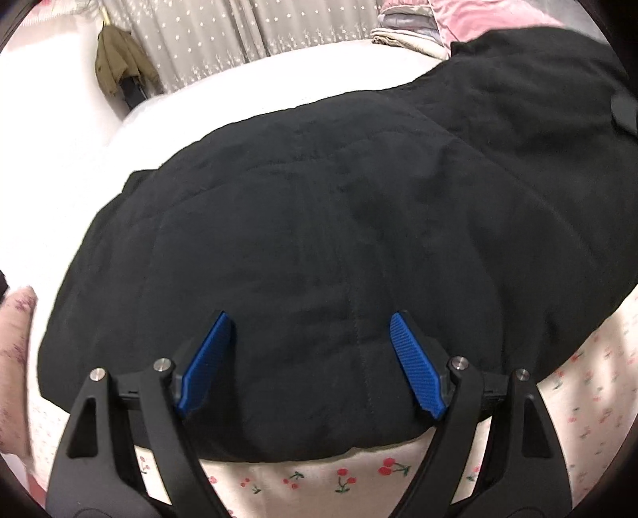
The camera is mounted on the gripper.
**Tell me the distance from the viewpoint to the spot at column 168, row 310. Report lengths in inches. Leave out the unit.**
4.9

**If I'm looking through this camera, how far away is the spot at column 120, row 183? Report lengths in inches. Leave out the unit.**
14.2

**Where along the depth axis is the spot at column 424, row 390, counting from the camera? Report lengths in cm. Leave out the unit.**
6.5

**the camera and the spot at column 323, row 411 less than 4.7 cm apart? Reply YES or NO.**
NO.

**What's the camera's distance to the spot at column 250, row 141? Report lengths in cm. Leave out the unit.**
21.5

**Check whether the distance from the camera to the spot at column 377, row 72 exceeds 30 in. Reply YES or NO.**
NO.

